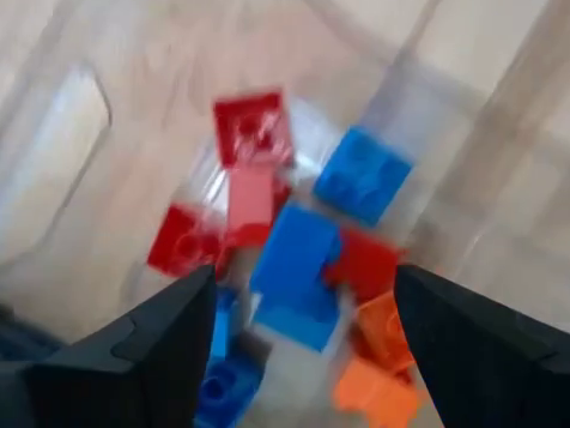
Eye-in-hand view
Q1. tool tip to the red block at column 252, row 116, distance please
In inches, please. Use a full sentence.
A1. The gap from the gripper tips to the red block at column 252, row 116 is around 3 inches.

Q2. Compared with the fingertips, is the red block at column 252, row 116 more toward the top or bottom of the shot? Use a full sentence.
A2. The red block at column 252, row 116 is nearer the top of the shot than the fingertips.

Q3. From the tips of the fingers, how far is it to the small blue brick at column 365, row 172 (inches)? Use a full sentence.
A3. The distance from the fingertips to the small blue brick at column 365, row 172 is 3 inches.

